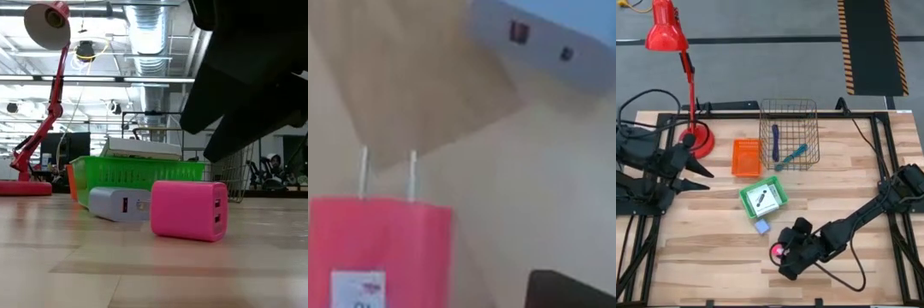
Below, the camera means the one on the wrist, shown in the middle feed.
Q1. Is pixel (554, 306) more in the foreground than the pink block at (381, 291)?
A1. yep

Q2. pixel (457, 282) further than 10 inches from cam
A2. nope

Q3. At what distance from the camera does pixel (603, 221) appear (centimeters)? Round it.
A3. 17 centimeters

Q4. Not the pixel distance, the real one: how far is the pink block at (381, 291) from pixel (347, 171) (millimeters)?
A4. 51 millimeters

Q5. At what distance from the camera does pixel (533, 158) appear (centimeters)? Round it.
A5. 18 centimeters

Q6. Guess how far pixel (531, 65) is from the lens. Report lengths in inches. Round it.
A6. 7 inches

